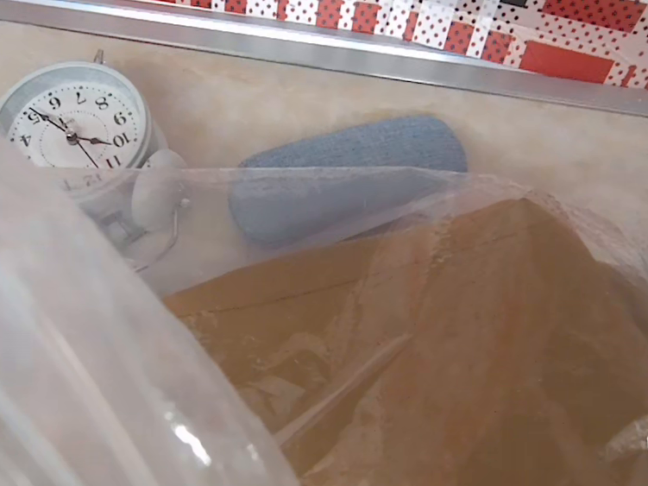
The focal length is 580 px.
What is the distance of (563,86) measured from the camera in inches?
20.75

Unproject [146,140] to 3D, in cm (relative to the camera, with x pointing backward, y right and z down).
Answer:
(-37.1, -11.6, -6.0)

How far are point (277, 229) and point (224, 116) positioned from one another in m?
0.126

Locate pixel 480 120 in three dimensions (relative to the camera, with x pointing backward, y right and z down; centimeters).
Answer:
(-48.9, 11.8, -8.6)

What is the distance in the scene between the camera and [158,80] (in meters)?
0.474

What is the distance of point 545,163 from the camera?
47.5 centimetres

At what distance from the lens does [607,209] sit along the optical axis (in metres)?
0.459

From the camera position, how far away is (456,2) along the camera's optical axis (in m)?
0.493

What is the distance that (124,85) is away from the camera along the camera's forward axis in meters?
0.389

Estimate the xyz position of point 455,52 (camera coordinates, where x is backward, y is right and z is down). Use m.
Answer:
(-0.522, 0.104, -0.143)

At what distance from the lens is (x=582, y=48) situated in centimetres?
51.0

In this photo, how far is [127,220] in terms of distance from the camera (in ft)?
1.182

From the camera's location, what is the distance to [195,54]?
49.4 centimetres
